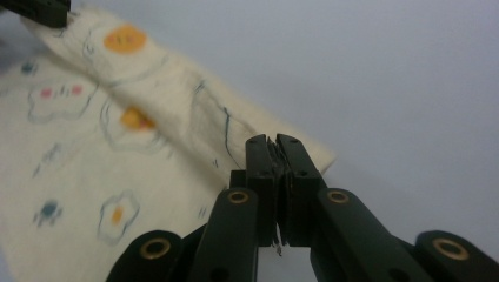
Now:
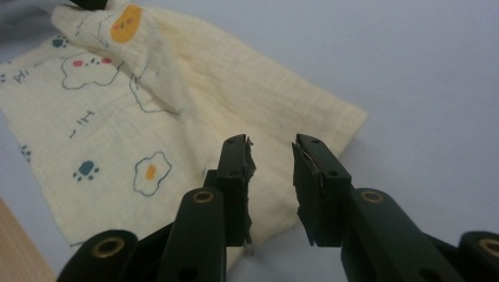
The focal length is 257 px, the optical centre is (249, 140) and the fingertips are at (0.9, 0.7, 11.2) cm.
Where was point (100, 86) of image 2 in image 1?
[69, 118]
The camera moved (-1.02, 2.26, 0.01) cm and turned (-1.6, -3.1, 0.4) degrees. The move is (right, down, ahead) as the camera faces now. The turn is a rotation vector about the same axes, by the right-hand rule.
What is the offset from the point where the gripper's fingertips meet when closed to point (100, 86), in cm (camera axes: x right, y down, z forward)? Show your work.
Match in image 1: (69, 118)
Lens distortion: small
With the camera's turn undone = (69, 118) rotated by (1.6, 3.1, -0.4) degrees = (88, 113)
Disparity in y = 113 - 86 = 27 px
Pixels from centre = 113 - 140 = -27 px
Depth = (focal length · move down - pixels from centre · move ahead) / disparity = (257 · 2.26 - (-27) · 0.01) / 27 = (580.82 - (-0.27)) / 27 = 581.09 / 27 = 21.5 cm
Right of the camera = (x - centre x) · depth / focal length = (100 - 249) · 21.5 / 257 = -12.5 cm
Down from the camera = (y - centre y) · depth / focal length = (86 - 140) · 21.5 / 257 = -4.5 cm
Offset = (right, down, depth) - fingertips = (-12.5, -4.5, 21.5) - (0.9, 0.7, 11.2) = (-13.4, -5.2, 10.3) cm
Between the fingers? no
